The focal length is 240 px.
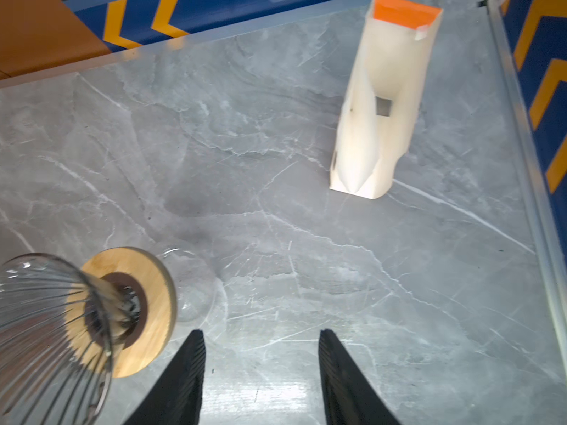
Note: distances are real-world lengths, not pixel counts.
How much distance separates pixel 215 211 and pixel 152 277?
0.138m

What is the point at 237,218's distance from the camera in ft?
1.049

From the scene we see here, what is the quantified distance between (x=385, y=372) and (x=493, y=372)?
0.115m

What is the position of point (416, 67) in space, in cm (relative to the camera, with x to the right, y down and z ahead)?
(10.5, -10.8, 19.4)

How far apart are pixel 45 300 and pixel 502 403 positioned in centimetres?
45.6

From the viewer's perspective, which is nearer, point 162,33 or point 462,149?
point 462,149

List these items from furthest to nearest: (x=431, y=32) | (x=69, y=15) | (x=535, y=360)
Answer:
(x=69, y=15), (x=535, y=360), (x=431, y=32)

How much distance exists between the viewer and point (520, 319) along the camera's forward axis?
11.48 inches

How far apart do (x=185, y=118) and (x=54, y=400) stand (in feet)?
1.015

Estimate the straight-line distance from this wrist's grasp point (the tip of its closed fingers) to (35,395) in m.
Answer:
0.190

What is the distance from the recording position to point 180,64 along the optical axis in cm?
34.4

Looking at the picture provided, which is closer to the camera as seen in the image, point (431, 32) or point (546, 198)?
point (431, 32)

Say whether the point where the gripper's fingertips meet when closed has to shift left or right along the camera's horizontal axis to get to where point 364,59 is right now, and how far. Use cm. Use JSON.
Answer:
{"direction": "right", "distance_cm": 7.4}

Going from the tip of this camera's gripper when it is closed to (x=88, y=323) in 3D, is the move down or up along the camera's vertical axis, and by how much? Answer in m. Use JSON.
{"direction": "down", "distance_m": 0.042}

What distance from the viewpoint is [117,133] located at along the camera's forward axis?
34.1 cm

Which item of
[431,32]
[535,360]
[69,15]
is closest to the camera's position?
[431,32]

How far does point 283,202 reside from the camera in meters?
0.318

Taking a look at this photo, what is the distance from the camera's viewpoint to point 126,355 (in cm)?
19.2

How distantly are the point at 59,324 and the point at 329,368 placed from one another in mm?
224

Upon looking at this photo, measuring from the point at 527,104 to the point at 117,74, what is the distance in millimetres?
603

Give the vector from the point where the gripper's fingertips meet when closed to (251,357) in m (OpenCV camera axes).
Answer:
(-0.033, 0.124, 0.209)

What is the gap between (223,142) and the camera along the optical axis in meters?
0.330

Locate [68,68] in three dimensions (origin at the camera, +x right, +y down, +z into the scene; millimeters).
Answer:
(-354, -222, 360)

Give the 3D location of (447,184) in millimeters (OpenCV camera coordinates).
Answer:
(198, -33, 307)

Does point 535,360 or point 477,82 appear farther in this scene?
point 477,82

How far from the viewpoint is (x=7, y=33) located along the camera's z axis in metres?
0.314

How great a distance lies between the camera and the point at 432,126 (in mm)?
314
